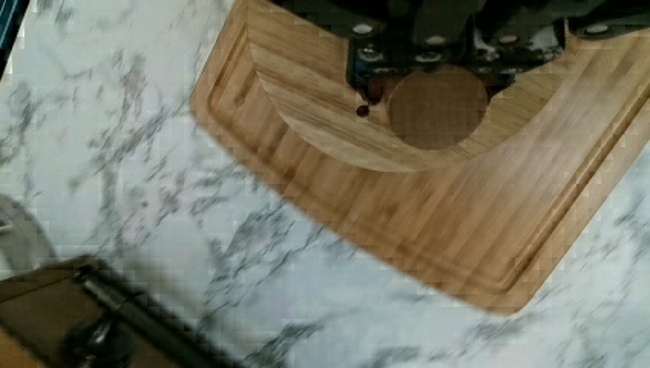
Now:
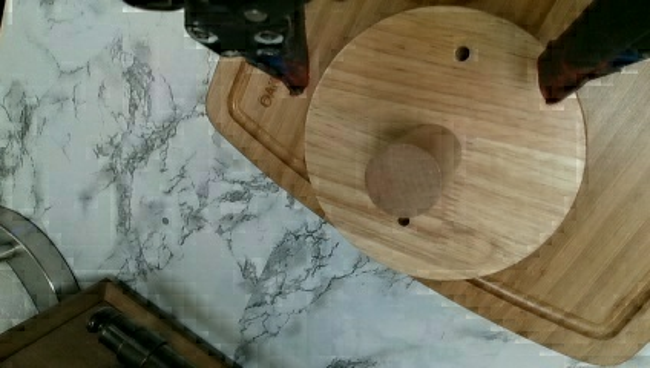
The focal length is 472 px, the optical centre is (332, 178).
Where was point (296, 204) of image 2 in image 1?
[259, 189]
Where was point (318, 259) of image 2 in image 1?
[276, 236]
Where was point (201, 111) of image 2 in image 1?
[185, 109]
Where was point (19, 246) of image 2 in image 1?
[8, 225]
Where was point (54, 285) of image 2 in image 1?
[39, 261]
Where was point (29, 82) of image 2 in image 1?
[36, 83]
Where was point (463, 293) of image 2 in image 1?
[392, 257]
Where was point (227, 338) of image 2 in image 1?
[193, 310]
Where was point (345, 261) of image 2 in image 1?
[299, 237]
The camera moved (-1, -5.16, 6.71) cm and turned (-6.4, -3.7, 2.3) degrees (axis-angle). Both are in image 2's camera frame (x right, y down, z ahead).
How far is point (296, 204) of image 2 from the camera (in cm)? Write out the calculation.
Same point in image 1: (259, 189)
Lens distortion: small
Corrected for the turn = (259, 189) rotated by (6.4, 3.7, -2.3) degrees = (289, 139)
Shift in y = 139 - 204 = -65 px
Pixels from centre = 139 - 178 = -39 px
Depth = (focal length * move down - pixels from centre * move ahead) / shift = (472 * (-5.16) - (-39) * 6.71) / (-65) = (-2435.52 - (-261.69)) / (-65) = -2173.83 / (-65) = 33.4 cm
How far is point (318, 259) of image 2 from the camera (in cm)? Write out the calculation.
Same point in image 1: (276, 236)
Lens distortion: small
Corrected for the turn = (276, 236) rotated by (6.4, 3.7, -2.3) degrees = (308, 184)
Shift in y = 184 - 259 = -75 px
Pixels from centre = 184 - 178 = 6 px
Depth = (focal length * move down - pixels from centre * move ahead) / shift = (472 * (-5.16) - 6 * 6.71) / (-75) = (-2435.52 - 40.26) / (-75) = -2475.78 / (-75) = 33.0 cm
